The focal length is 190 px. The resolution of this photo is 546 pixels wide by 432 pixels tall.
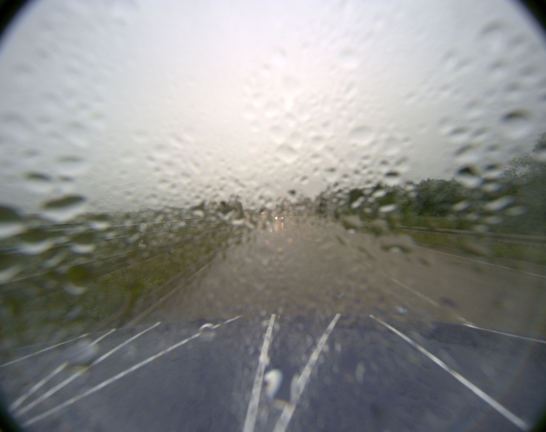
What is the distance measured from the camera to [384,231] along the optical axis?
14.5 metres

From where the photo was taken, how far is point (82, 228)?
6.84m

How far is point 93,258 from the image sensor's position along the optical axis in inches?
282

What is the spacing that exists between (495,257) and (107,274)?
10.7 meters

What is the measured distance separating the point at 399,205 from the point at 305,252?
772 inches

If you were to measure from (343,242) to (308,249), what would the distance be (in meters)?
3.31

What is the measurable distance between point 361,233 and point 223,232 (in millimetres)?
12235

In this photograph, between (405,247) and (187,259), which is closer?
(187,259)

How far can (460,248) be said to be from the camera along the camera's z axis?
7775mm

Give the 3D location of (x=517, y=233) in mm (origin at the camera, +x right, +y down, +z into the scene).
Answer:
(11041, 705, 8682)

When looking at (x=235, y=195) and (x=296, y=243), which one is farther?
(x=235, y=195)

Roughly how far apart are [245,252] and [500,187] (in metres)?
13.3

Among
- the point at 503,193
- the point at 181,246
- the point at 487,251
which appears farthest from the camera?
the point at 503,193

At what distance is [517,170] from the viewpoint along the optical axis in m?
9.39

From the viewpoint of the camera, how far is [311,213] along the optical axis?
63.5m

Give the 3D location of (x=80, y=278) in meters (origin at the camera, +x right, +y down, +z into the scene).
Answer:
(-2.98, 0.93, 2.95)

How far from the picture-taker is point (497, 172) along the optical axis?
956 centimetres

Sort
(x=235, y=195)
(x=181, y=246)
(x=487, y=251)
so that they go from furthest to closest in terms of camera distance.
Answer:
1. (x=235, y=195)
2. (x=487, y=251)
3. (x=181, y=246)

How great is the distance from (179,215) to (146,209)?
2899 inches

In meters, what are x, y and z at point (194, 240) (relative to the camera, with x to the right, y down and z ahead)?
(-3.03, 0.84, 7.26)

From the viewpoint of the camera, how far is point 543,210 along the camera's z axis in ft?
30.0

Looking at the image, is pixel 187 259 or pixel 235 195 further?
pixel 235 195

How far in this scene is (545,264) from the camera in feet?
16.9
